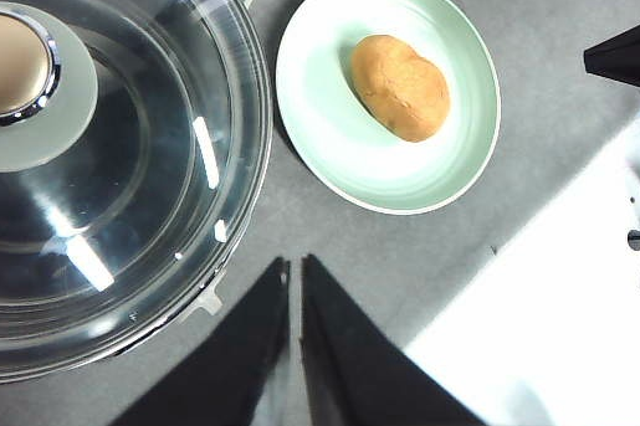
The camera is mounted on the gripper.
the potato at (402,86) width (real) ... 61 millimetres.
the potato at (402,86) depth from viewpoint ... 444 millimetres.
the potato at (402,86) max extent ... 92 millimetres.
